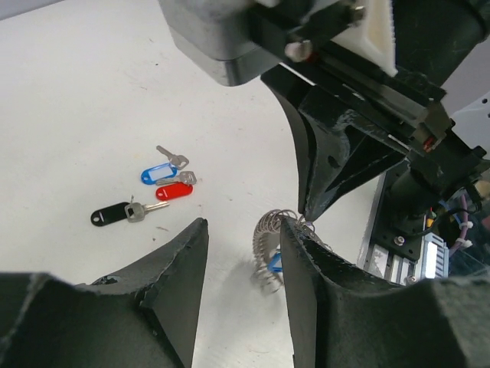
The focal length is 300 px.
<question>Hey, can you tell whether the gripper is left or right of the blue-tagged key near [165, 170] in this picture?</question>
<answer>Right</answer>
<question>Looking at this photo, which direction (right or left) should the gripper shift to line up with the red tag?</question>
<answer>Left</answer>
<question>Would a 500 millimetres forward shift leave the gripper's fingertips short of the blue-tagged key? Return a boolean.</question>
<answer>False</answer>
